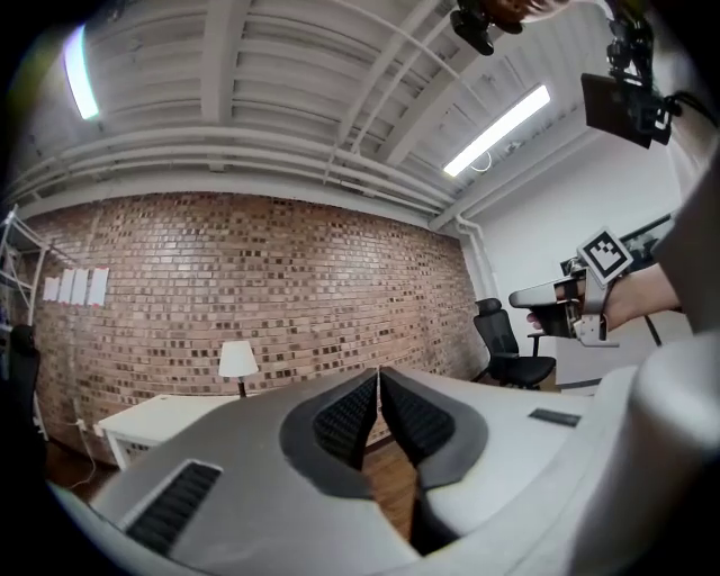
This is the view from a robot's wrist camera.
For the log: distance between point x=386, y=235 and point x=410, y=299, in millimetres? I get 771 mm.
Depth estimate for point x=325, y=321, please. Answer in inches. Depth: 50.5 in.
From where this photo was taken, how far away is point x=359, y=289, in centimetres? Looks like 151.6 cm.
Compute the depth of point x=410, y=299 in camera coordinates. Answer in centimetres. Its depth is about 179.1 cm.
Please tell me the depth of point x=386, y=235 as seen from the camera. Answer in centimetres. It's roughly 188.9 cm from the lens.
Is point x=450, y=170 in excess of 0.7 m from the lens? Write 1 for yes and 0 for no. 1
